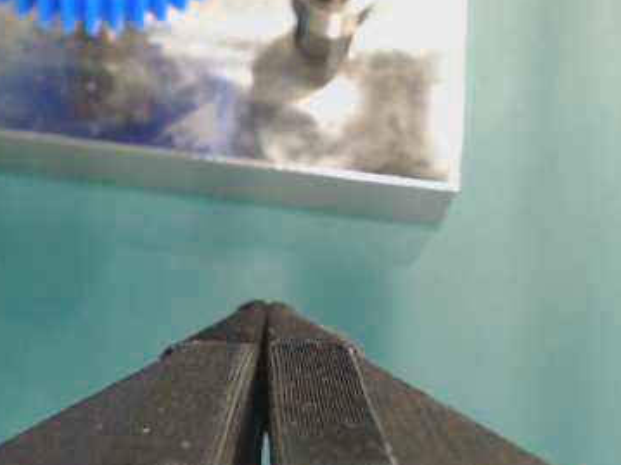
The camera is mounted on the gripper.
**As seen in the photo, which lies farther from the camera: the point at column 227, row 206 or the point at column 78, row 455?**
the point at column 227, row 206

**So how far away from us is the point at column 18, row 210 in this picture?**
about 33.7 centimetres

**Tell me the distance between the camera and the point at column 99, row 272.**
about 33.0 centimetres

